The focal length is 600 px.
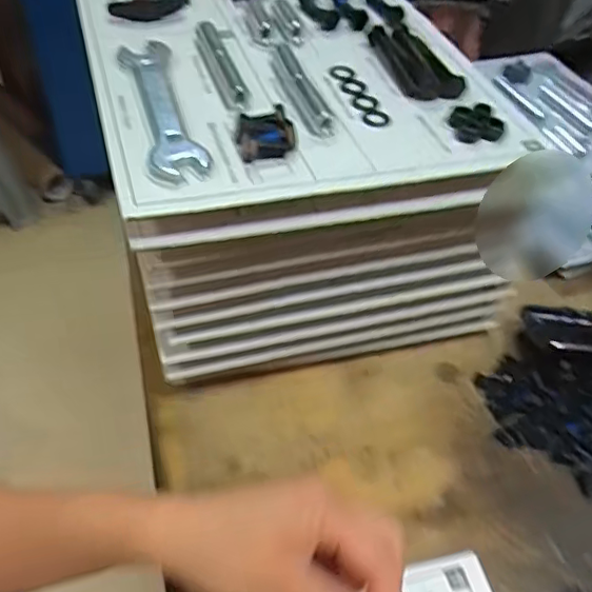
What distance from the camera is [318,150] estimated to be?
1.200ft

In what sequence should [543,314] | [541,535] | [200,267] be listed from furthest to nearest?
[543,314]
[541,535]
[200,267]

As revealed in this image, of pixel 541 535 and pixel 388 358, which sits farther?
pixel 388 358

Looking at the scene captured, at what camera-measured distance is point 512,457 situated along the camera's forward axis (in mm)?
445

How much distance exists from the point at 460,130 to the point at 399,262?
3.82 inches

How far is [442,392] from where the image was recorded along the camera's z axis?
0.475 meters

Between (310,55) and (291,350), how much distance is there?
23.4cm

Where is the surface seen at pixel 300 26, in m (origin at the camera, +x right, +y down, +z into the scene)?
(0.004, -0.209, 0.467)

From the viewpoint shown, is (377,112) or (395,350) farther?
(395,350)

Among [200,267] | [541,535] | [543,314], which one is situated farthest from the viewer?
[543,314]

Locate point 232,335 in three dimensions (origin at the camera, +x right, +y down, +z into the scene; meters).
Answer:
(-0.044, 0.027, 0.412)

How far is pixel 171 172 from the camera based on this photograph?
1.088 ft

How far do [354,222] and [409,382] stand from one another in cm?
16.5

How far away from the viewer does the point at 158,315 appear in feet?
1.242

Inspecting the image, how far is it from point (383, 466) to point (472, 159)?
8.63 inches

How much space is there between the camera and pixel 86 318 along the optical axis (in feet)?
5.435

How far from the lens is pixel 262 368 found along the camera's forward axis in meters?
0.457

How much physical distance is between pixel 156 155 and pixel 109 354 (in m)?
1.401

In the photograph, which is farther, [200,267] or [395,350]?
[395,350]

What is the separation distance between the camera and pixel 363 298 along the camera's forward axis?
0.433 m

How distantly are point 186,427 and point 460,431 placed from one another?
0.204 meters

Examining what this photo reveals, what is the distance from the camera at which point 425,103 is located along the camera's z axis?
42.4 centimetres

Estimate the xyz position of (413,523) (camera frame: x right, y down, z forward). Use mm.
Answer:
(79, 152, 404)
